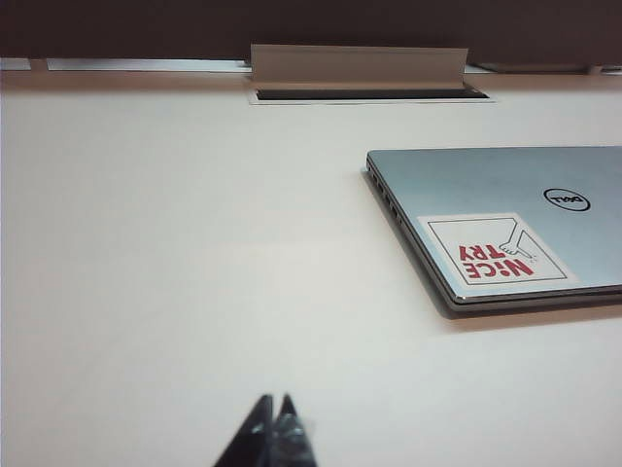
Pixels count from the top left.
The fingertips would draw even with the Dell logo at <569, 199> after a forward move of 31.4 cm.
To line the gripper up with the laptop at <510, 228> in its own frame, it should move 16.5 cm right and 9.3 cm down.
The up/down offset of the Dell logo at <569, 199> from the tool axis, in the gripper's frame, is 9.2 cm down.
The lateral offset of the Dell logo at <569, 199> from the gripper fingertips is 23.8 cm right.
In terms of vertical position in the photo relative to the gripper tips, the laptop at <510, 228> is further up.
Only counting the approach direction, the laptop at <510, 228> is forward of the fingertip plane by 25.9 cm.
